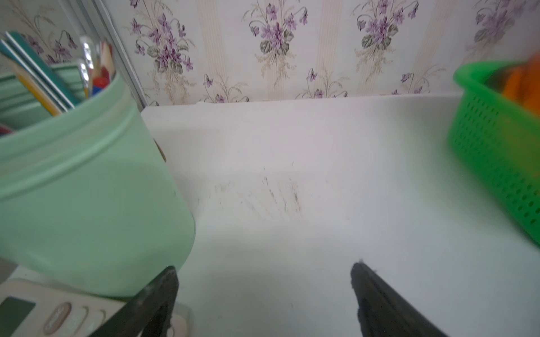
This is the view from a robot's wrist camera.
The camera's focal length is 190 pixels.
Input: Operator here: in the gripper camera, should I jog up or down to aim at the green basket at (482, 139)? Answer in a sentence.
Output: The gripper should go up.
Input: What is the forward (approach-axis) distance from the jaw tips to the green basket at (482, 139)? Tell me briefly.
Output: Approximately 15.6 cm.
Input: Left or right: which way must the jaws travel to line up with the green basket at (482, 139)? Tell me briefly.
Output: Right!
